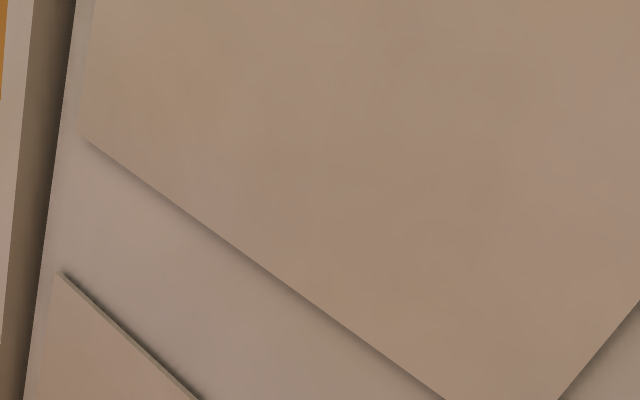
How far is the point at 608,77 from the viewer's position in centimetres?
21.1

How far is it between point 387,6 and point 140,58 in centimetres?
21.4

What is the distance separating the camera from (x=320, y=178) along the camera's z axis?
0.300 meters

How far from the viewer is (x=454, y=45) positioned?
0.242 meters

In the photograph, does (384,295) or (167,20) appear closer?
(384,295)

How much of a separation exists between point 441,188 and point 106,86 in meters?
0.303

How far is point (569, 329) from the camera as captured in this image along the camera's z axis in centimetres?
24.1

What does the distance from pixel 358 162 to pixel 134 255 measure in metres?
0.263

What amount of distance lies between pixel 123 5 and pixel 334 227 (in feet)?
0.825

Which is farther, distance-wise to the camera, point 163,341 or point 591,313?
point 163,341

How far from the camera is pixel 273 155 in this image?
1.035 ft

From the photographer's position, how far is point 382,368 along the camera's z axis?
0.316 metres

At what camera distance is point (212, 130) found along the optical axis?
339mm

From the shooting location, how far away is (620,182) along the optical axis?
0.217 m

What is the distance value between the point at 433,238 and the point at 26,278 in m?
0.508

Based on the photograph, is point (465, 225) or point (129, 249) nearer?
point (465, 225)

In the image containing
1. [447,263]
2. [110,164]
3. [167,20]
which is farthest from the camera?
[110,164]

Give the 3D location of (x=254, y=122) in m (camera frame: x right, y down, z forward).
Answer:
(-0.047, -0.055, 0.318)

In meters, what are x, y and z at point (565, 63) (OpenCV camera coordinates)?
(0.121, -0.067, 0.219)

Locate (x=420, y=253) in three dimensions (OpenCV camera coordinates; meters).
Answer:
(0.062, 0.033, 0.275)

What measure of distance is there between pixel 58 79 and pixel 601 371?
51.2cm

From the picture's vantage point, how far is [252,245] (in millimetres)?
341

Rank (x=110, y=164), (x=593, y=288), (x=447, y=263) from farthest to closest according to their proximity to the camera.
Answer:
(x=110, y=164) → (x=447, y=263) → (x=593, y=288)
